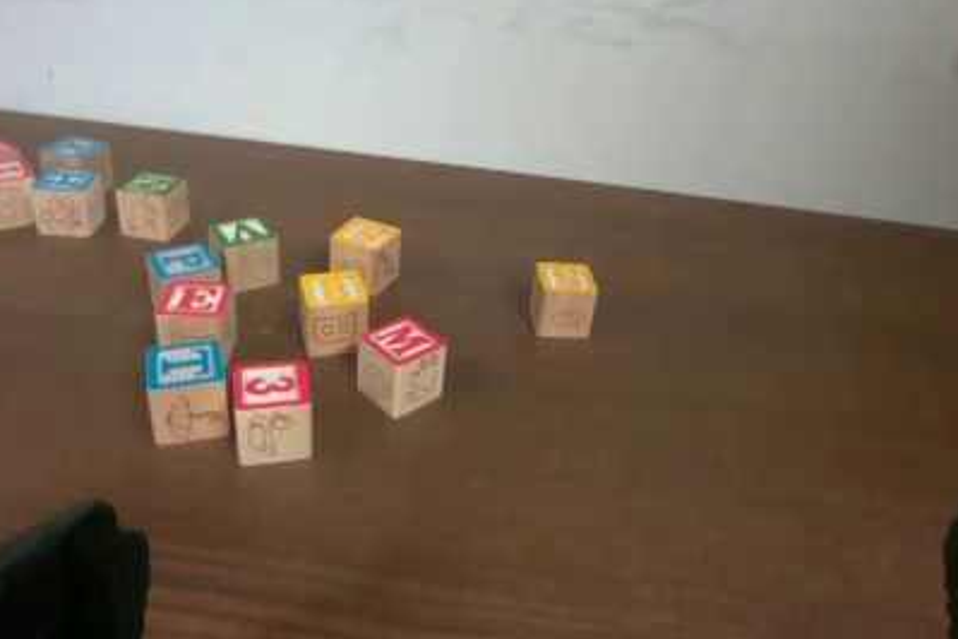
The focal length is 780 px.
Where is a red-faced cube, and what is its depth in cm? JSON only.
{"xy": [193, 315], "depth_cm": 36.2}
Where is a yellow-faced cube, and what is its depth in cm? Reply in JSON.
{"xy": [363, 241], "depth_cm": 43.8}
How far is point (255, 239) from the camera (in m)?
0.43
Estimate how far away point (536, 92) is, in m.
0.59
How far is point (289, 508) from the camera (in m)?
0.31
